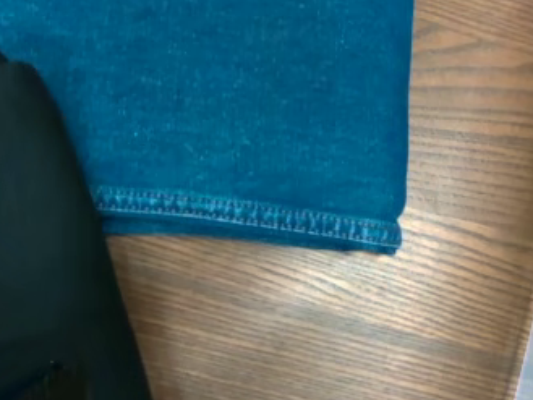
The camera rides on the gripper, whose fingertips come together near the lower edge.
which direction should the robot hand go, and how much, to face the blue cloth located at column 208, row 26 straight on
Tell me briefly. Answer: That's 6.4cm left and 3.7cm up.
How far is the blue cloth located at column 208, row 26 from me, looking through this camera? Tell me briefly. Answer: It's roughly 25.9cm from the lens.
